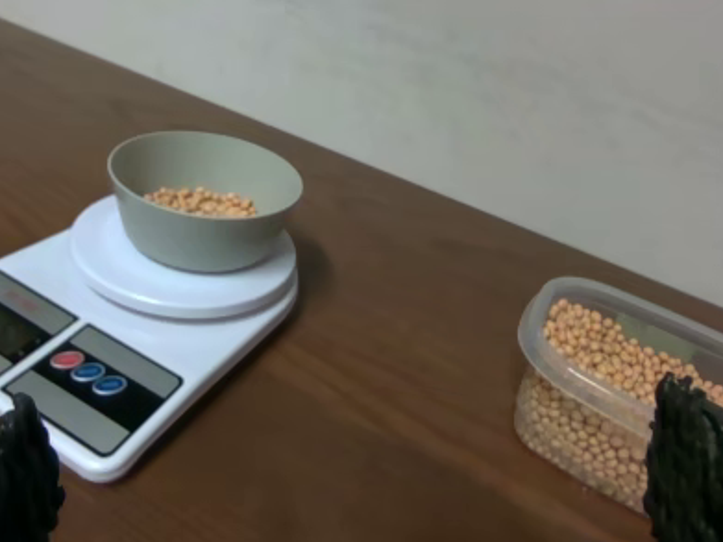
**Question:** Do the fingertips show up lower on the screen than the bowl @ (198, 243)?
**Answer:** yes

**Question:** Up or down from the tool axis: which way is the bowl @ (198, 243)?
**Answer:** down

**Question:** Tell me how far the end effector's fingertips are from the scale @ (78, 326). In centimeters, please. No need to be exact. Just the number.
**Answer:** 27

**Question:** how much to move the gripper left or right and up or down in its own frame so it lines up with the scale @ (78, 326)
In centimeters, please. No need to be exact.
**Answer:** 14 left / 11 down

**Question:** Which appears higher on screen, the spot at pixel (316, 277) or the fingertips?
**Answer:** the spot at pixel (316, 277)

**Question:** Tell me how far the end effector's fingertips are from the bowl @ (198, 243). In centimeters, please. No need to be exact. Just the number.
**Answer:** 26

